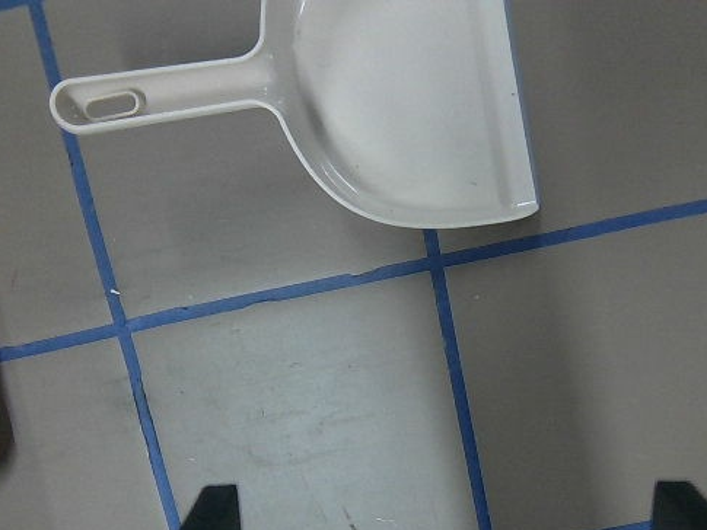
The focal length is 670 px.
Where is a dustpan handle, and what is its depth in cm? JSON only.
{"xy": [136, 98], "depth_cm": 45.4}
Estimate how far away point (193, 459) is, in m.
0.51
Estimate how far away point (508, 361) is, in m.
0.51
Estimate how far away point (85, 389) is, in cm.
51.0
